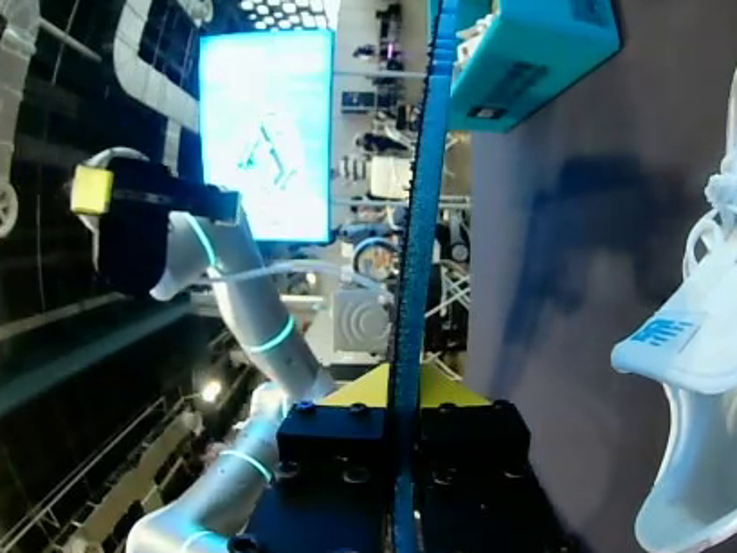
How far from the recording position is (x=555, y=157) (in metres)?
0.45

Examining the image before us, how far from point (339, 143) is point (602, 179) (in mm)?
5970

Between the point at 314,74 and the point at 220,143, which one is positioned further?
the point at 220,143

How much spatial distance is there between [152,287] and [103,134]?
226.00 inches

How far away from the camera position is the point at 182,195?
0.946ft

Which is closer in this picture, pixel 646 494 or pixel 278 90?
pixel 646 494

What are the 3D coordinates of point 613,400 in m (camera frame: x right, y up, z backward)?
(0.253, -0.142, -0.327)

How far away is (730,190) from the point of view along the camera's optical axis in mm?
109

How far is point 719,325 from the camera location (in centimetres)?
8.4

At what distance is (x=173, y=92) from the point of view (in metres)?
5.46

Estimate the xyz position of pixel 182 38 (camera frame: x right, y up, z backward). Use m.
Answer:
(-3.500, 4.096, -5.260)

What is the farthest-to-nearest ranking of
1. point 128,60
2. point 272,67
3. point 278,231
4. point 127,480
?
point 127,480 → point 128,60 → point 278,231 → point 272,67

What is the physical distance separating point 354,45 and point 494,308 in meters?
6.43

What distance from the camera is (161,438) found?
18.955 ft

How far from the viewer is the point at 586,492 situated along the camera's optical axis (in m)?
0.35

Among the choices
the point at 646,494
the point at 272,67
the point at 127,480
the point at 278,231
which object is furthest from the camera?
the point at 127,480

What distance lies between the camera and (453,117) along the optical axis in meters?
0.56

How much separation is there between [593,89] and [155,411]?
24.086 feet

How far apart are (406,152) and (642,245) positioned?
4173 mm

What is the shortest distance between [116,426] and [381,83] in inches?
278.14

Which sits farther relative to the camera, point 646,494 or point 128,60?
point 128,60

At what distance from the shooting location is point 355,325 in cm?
320.2

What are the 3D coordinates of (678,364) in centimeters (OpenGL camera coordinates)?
(9.5, -3.2, -8.8)
